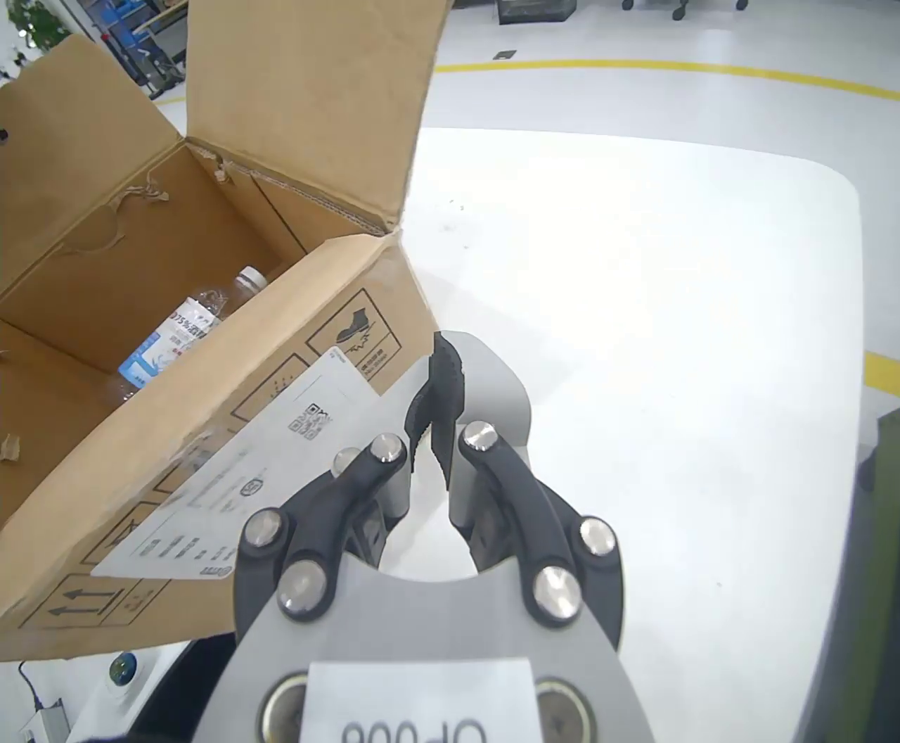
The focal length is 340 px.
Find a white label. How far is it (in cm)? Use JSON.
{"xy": [467, 700], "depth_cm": 4.5}
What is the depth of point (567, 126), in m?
1.40
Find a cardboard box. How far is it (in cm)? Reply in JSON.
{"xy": [142, 251], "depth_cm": 31.0}
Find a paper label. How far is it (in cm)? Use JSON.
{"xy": [192, 321], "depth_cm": 31.5}
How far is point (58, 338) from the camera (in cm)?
28.0
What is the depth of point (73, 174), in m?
0.26
